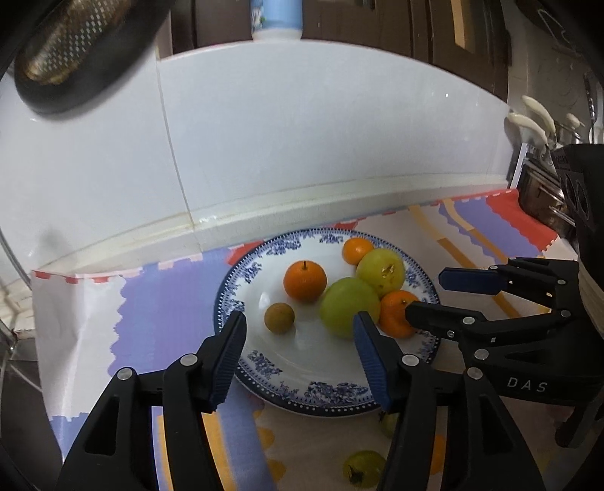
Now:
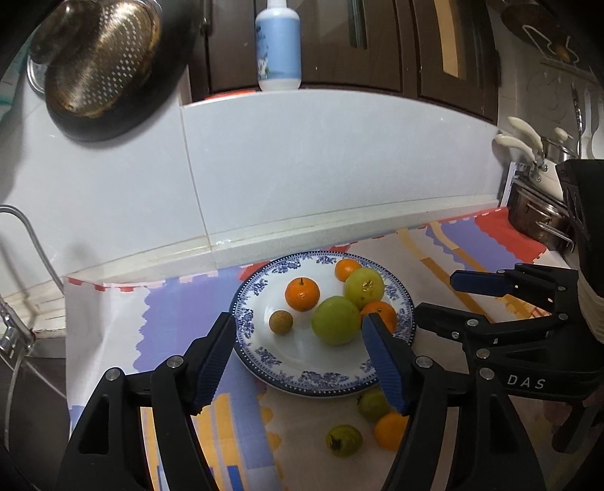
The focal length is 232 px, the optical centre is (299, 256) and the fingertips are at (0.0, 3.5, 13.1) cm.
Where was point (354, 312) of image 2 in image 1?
[373, 303]
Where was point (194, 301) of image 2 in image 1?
[176, 291]
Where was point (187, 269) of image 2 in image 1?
[166, 253]
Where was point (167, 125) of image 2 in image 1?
[142, 84]
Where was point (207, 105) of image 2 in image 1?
[189, 58]
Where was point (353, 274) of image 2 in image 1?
[367, 256]
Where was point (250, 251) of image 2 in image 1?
[240, 229]
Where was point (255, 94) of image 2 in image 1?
[247, 45]
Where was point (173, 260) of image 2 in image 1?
[151, 243]
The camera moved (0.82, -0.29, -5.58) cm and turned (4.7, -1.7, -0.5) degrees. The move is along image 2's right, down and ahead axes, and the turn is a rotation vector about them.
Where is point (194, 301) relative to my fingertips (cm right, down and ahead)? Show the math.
Match in image 1: (176, 291)
Lens distortion: too large to triangulate
Depth ≈ 29.3 cm
Right of the camera ≈ -14.4 cm
Down from the camera ≈ 6.2 cm
Offset = (right, down, depth) − fingertips = (-14.4, 6.2, 29.3) − (0.0, 3.5, 13.1) = (-14.4, 2.7, 16.2) cm
Is that point where the fingertips would close? no
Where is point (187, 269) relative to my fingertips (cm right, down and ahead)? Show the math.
Match in image 1: (166, 253)
Lens distortion: too large to triangulate
Depth ≈ 32.3 cm
Right of the camera ≈ -17.1 cm
Down from the camera ≈ 2.0 cm
Offset = (right, down, depth) − fingertips = (-17.1, 2.0, 32.3) − (0.0, 3.5, 13.1) = (-17.1, -1.5, 19.2) cm
Is that point where the fingertips would close? no
